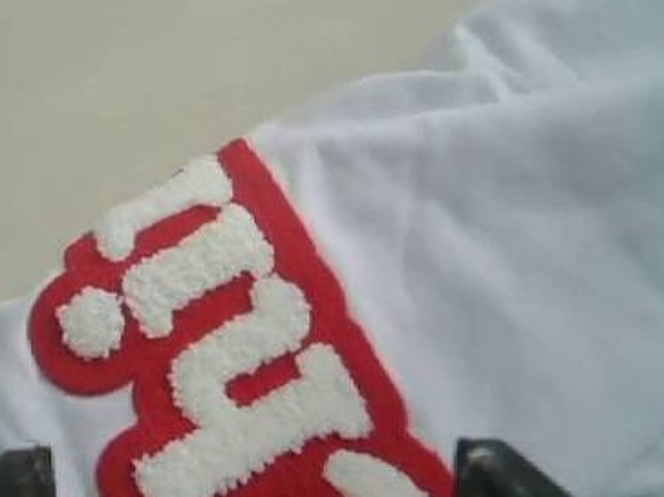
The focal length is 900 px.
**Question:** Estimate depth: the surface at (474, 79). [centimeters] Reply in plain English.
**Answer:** The distance from the camera to the surface at (474, 79) is 33.4 cm.

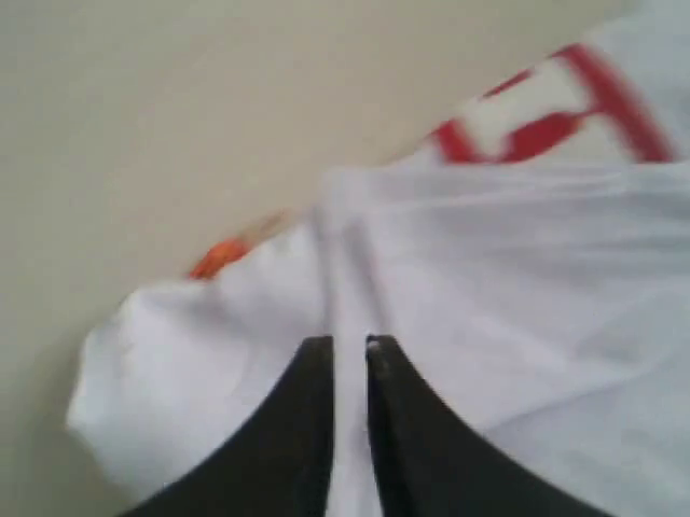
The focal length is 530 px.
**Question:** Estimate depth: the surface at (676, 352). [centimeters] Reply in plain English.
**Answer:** The distance from the camera to the surface at (676, 352) is 19.9 cm.

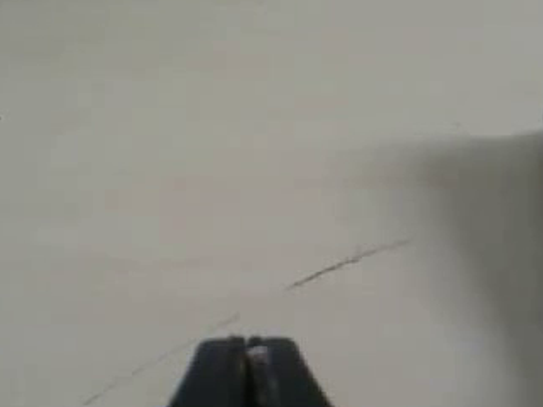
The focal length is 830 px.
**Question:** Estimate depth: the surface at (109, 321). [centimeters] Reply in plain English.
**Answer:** The distance from the camera to the surface at (109, 321) is 37.4 cm.

